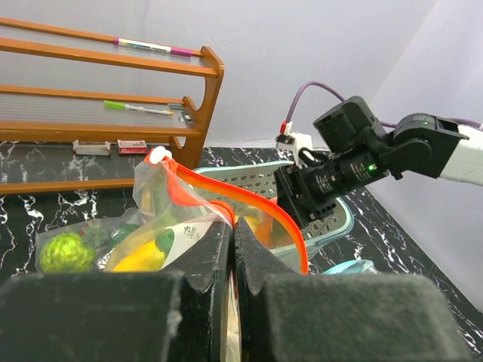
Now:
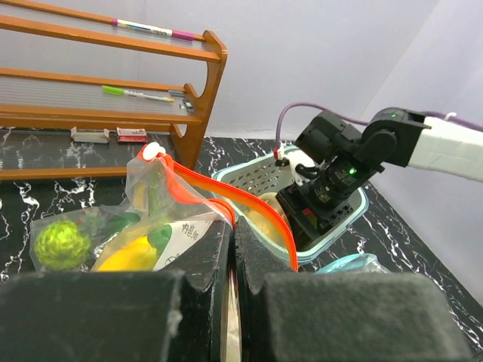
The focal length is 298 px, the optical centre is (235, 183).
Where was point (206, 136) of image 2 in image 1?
[205, 146]
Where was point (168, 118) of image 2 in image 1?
[168, 130]
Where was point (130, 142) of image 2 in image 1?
[130, 154]
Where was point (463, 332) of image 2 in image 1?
[461, 335]
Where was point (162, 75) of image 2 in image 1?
[161, 88]
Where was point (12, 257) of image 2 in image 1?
[18, 269]
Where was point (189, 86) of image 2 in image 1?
[188, 99]
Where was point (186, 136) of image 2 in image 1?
[185, 147]
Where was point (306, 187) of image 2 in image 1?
moved
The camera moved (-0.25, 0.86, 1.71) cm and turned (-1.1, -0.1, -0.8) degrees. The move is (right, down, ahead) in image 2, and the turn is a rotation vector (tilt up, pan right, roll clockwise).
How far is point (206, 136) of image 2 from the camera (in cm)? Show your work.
Match in image 1: (205, 146)
Lens distortion: small
With the camera's turn undone = (205, 146) rotated by (1.1, 0.1, 0.8) degrees = (206, 140)
Parallax in y = 140 - 136 = 4 px, too small to triangulate
Depth by eye ≈ 86.2 cm
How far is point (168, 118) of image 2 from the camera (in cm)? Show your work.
Match in image 1: (168, 130)
Lens distortion: small
With the camera's turn undone = (168, 130) rotated by (1.1, 0.1, 0.8) degrees = (169, 123)
Parallax in y = 123 - 118 = 5 px, too small to triangulate
Depth by eye ≈ 57.4 cm
